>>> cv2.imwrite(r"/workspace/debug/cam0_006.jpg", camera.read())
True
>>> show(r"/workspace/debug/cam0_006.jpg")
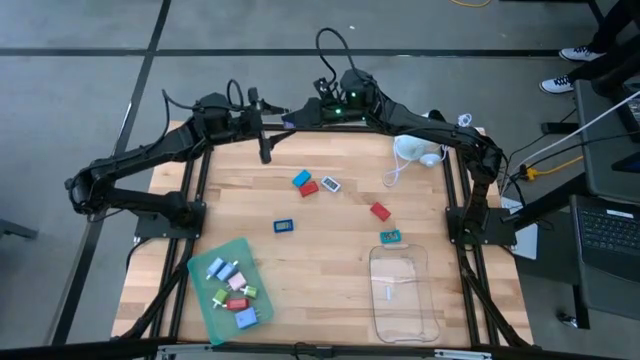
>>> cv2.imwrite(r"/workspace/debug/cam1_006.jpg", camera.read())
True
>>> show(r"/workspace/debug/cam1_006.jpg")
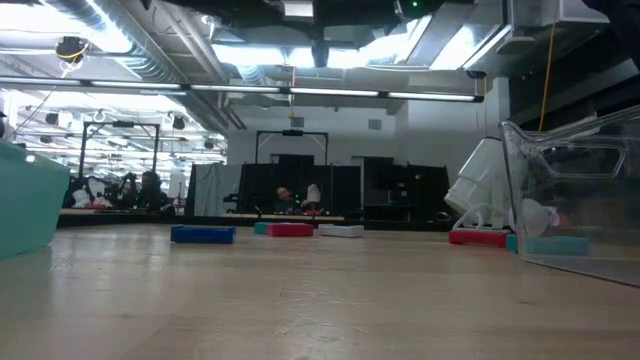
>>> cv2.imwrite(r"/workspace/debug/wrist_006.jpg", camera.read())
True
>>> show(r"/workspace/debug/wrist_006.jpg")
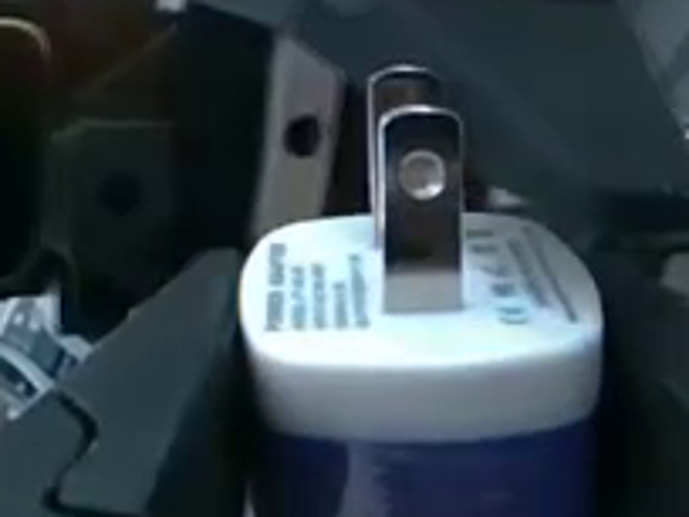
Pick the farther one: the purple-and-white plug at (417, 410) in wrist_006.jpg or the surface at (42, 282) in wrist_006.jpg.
the surface at (42, 282) in wrist_006.jpg
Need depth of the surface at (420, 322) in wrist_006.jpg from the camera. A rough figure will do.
~8 cm
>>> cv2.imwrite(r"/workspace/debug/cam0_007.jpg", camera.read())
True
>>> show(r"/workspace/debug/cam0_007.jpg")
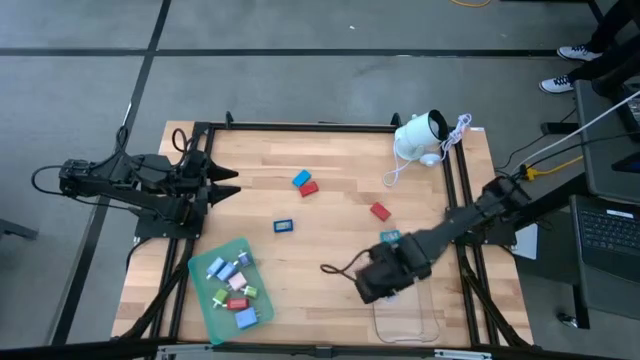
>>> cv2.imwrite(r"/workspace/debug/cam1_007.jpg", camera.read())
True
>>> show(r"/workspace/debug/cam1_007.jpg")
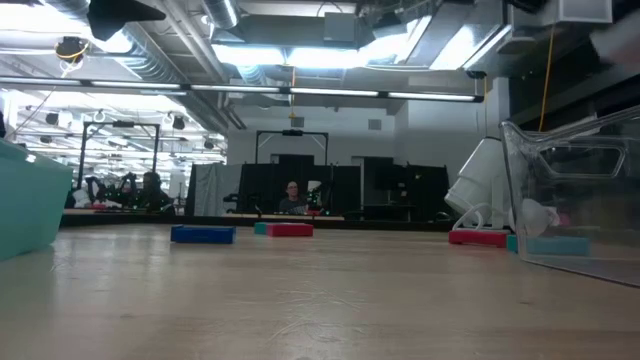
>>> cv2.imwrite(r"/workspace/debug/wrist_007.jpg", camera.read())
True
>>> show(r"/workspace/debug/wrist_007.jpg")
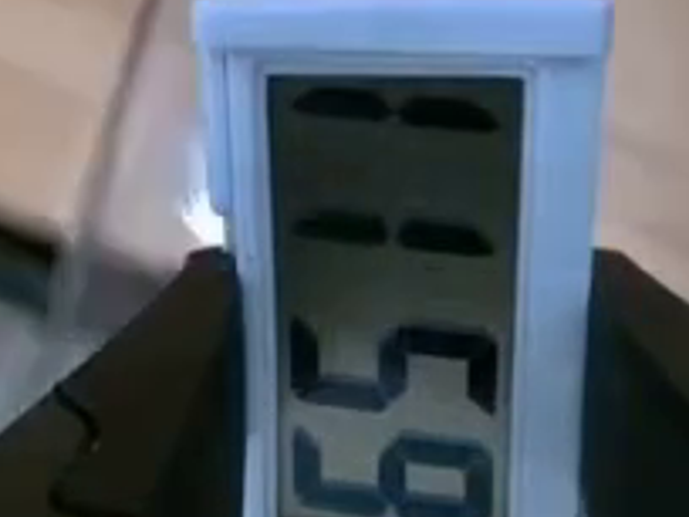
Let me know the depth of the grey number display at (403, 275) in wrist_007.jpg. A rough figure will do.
~10 cm
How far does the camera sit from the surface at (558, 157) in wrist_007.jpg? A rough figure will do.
~9 cm
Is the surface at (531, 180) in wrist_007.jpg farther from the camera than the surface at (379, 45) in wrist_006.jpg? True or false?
false
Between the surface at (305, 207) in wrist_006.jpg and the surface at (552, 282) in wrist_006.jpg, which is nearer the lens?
the surface at (552, 282) in wrist_006.jpg
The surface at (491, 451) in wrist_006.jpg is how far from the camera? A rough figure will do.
~8 cm
